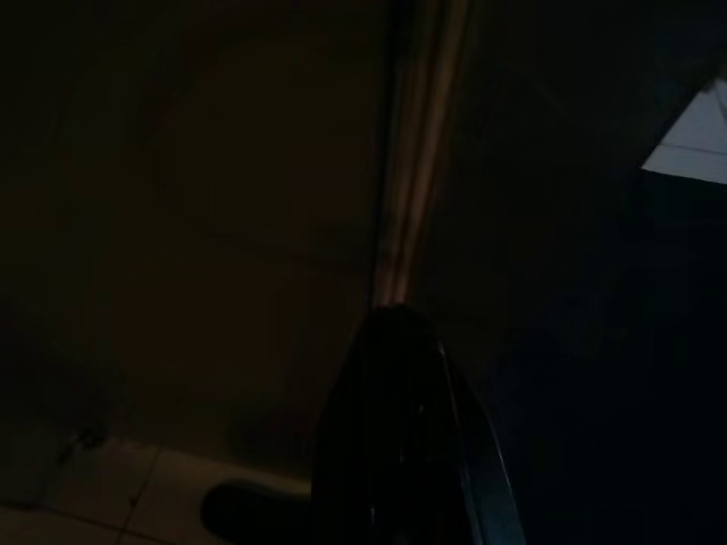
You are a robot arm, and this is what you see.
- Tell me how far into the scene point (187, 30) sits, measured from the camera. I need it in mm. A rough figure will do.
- 108 mm
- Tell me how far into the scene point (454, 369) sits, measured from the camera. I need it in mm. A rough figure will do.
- 77 mm
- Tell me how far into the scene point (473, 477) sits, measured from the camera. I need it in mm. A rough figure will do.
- 66 mm
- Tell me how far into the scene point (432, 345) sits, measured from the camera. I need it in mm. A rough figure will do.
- 80 mm
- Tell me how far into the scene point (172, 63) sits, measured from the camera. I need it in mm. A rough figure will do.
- 114 mm
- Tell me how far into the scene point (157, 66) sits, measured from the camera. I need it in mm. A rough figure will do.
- 116 mm
